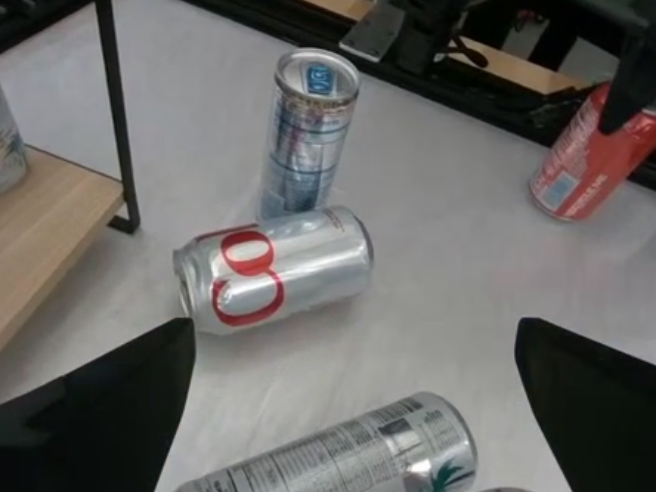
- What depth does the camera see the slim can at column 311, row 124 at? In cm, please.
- I'd estimate 29.5 cm.
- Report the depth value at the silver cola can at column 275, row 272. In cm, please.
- Roughly 28.6 cm.
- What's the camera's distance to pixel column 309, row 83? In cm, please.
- Somewhere near 28.7 cm.
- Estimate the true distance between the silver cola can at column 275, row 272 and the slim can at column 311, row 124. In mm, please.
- 93 mm or so.
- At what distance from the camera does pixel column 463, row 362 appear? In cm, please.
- It's 34.7 cm away.
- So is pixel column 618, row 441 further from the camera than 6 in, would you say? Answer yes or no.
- No
